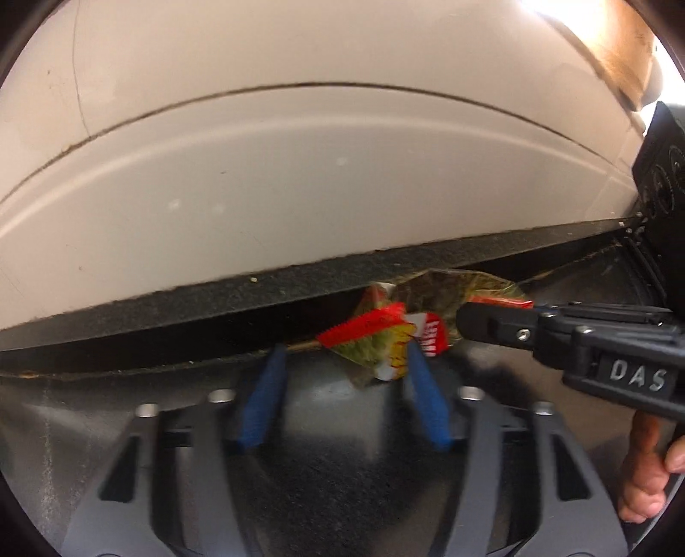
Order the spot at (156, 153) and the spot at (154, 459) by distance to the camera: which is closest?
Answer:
The spot at (154, 459) is nearer.
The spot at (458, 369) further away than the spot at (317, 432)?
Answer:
yes
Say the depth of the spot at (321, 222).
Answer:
That's 11.8 cm.
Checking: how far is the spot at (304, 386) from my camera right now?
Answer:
Depth: 12.1 cm.
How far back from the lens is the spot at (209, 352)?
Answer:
12.1 cm, roughly.
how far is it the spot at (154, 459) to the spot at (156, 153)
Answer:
They're about 9.8 cm apart.
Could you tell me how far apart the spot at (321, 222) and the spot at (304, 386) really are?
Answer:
Roughly 7.9 cm in a straight line.
